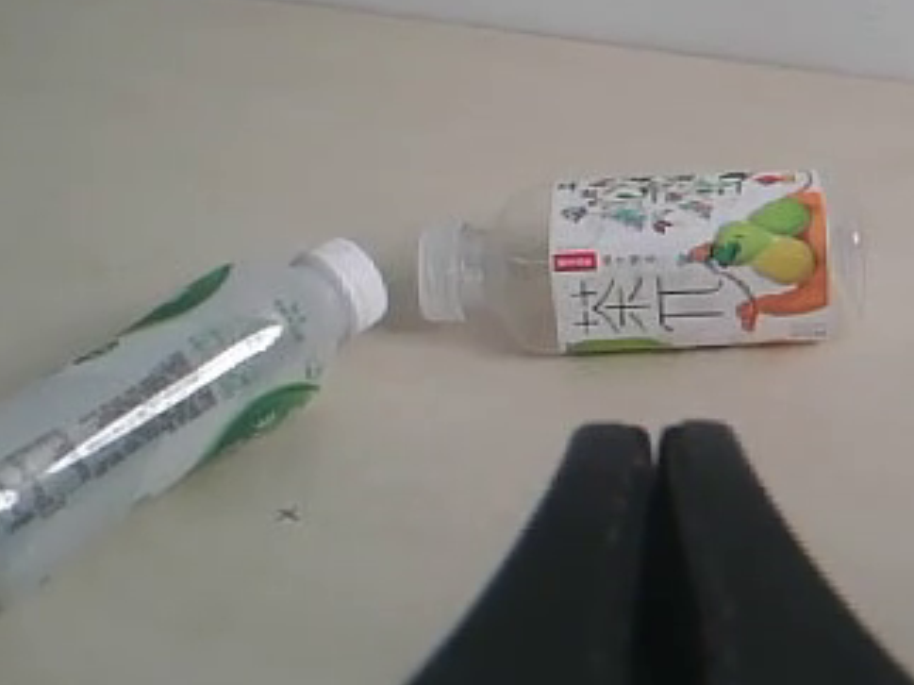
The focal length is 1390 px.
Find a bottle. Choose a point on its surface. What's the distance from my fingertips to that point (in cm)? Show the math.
Where the fingertips would meet: at (665, 530), depth ≈ 12.0 cm
Bottle: at (18, 482), depth ≈ 45.6 cm
Ahead = object depth − fingertip depth = 45.6 − 12.0 = 33.6 cm
Right of the fingertips ≈ -20.5 cm
Down from the fingertips ≈ 7.8 cm
Distance = √(ahead² + right² + down²) = √(33.6² + (-20.5)² + 7.8²) = 40.1 cm
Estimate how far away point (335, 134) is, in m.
0.76
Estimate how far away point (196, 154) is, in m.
0.74
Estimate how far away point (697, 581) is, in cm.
9.0
